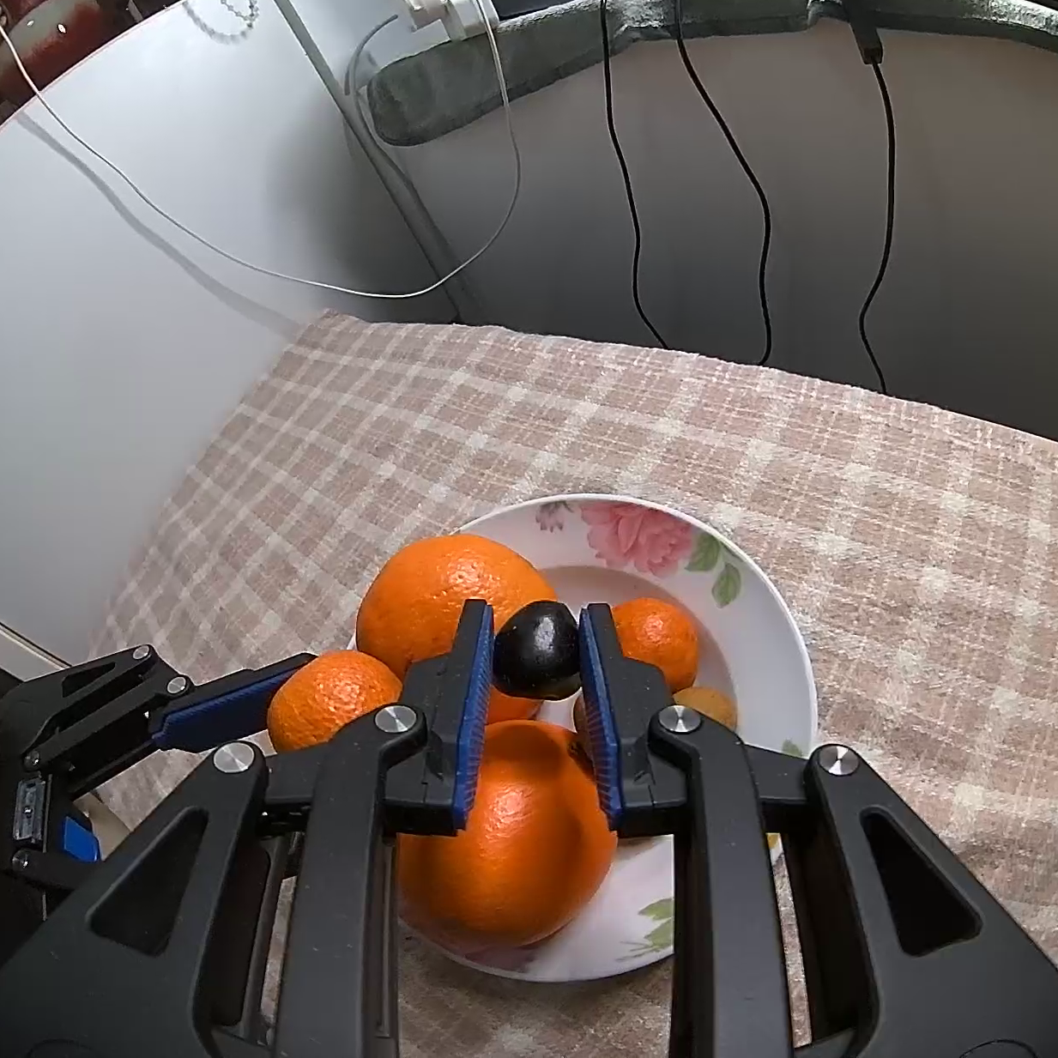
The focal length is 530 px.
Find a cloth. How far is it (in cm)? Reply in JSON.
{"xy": [914, 544], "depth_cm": 17.2}
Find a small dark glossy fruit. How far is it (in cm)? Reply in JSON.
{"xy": [538, 651], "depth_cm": 11.5}
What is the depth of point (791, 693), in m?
0.137
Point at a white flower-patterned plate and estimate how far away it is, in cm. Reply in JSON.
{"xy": [772, 630], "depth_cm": 15.1}
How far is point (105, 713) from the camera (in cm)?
10.6
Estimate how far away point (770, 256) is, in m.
0.323
